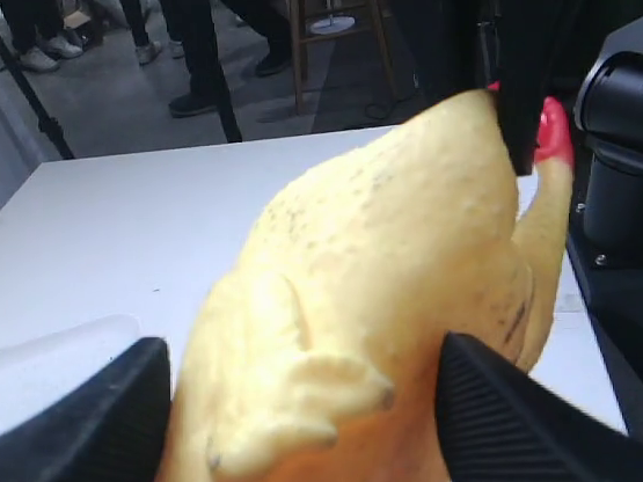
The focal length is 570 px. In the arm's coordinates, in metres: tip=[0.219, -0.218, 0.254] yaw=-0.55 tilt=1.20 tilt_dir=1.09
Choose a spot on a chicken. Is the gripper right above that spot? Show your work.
Chicken: at (304, 444)
Where the gripper would land: (308, 400)
Offset right in the picture ≈ 0.000 m
Offset up in the picture ≈ -0.016 m
Picture right, in the arm's axes = (cos(yaw), sin(yaw)) = (cos(-0.55), sin(-0.55)) = (0.853, -0.523)
Picture up, in the arm's axes = (-sin(yaw), cos(yaw)) = (0.523, 0.853)
Move = offset right * picture right + offset up * picture up = 0.000 * (0.853, -0.523) + (-0.016) * (0.523, 0.853) = (-0.008, -0.014) m
New position = tip + move = (0.219, -0.218) + (-0.008, -0.014) = (0.211, -0.232) m
Length of the move = sqrt((-0.008)^2 + (-0.014)^2) = 0.016 m
Lined up (within 0.02 m)? 0.016 < 0.02, so yes
